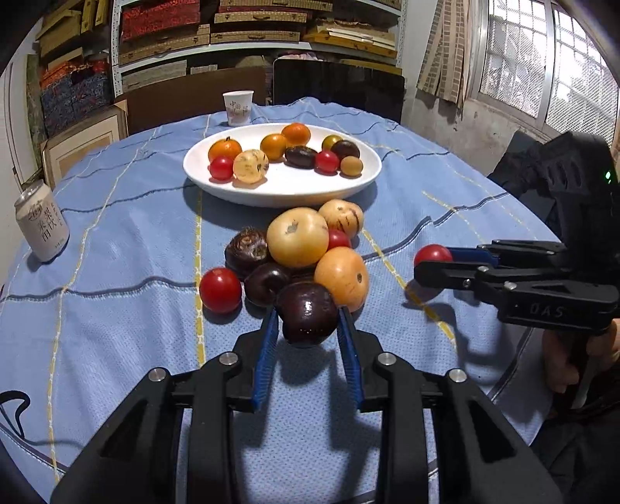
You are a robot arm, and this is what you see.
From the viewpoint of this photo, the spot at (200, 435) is 4.3 cm away.
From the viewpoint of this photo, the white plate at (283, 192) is 19.9 cm away.
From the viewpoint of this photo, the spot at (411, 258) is 20.5 cm away.
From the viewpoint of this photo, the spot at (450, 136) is 127.4 cm away.
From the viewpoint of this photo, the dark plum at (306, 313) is 10.6 cm away.
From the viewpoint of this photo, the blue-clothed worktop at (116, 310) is 14.2 cm away.
